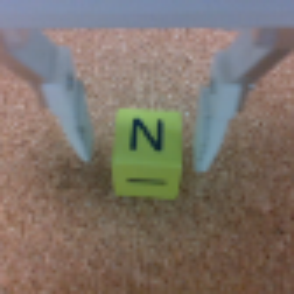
<question>How much is the width of the yellow block at x=148, y=152? Report lengths in inches.</question>
<answer>1.3 inches</answer>
<question>How far back from the lens is the yellow block at x=148, y=152? Report lengths in inches.</question>
<answer>7.0 inches</answer>
